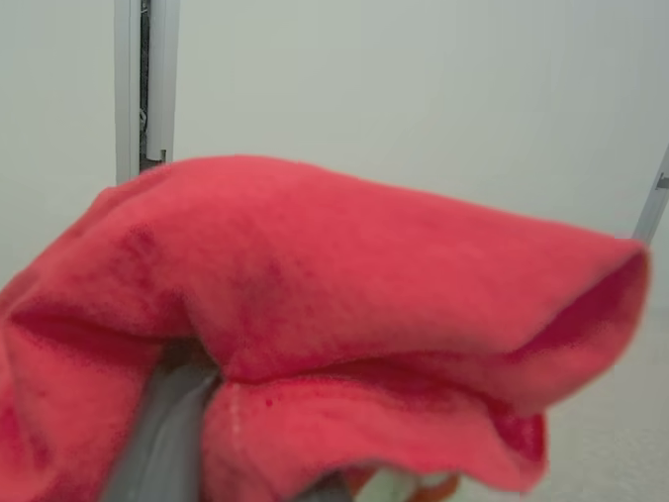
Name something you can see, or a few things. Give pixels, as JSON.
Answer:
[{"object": "cloth", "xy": [314, 318]}]

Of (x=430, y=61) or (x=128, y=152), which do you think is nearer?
(x=128, y=152)

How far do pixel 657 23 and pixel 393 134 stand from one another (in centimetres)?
58.8

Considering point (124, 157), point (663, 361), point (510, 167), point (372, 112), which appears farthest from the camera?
point (510, 167)

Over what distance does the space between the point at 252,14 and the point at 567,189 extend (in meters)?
0.740

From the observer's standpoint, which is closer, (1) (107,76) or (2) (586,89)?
(1) (107,76)

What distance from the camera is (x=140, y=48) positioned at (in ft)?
1.913

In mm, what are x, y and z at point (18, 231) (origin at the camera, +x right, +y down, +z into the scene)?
(-410, -28, 566)

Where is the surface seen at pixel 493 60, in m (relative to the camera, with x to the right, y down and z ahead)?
(0.251, -0.307, 0.859)

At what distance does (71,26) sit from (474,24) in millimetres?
595

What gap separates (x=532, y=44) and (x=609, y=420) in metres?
0.678

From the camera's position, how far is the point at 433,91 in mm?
821

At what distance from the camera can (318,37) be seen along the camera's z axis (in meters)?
0.689

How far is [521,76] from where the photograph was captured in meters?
0.900

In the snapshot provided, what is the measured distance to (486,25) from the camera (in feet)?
2.705

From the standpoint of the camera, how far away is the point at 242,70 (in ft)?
2.139

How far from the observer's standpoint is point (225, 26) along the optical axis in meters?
0.619

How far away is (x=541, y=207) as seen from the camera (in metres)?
1.051
